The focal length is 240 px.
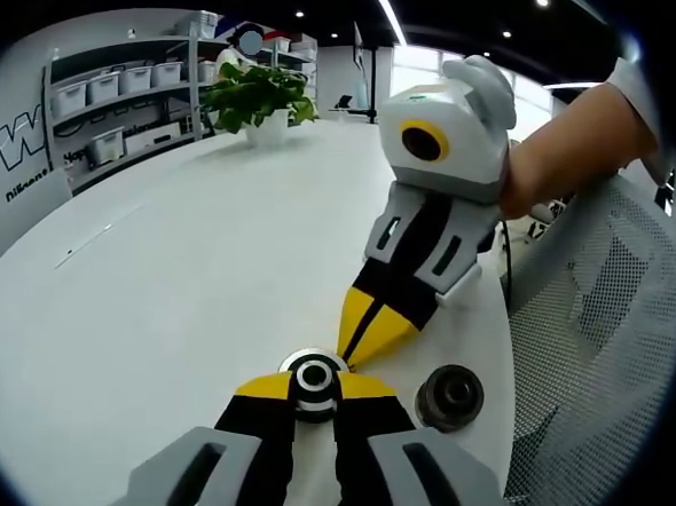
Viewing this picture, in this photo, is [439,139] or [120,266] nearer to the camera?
[439,139]

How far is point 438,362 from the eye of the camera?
149 mm

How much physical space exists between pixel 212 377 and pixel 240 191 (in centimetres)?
32.6

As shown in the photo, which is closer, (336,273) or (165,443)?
(165,443)

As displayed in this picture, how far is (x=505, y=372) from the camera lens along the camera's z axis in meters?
0.137

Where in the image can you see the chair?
(604, 327)

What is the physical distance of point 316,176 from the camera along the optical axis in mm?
448

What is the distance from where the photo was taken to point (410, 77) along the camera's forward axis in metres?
4.045

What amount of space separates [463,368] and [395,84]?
223.84 inches

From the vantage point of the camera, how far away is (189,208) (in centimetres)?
32.9

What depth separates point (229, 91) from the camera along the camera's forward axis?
0.529 m

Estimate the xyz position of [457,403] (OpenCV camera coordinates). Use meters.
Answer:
(0.070, 0.084, 0.106)

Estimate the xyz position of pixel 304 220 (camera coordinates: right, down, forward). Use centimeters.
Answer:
(-4.2, -4.1, 30.2)

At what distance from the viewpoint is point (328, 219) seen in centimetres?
30.7

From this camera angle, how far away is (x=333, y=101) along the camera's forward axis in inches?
180.84

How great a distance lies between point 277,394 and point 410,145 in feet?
0.431

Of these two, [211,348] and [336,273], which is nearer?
[211,348]

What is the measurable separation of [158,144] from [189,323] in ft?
7.794
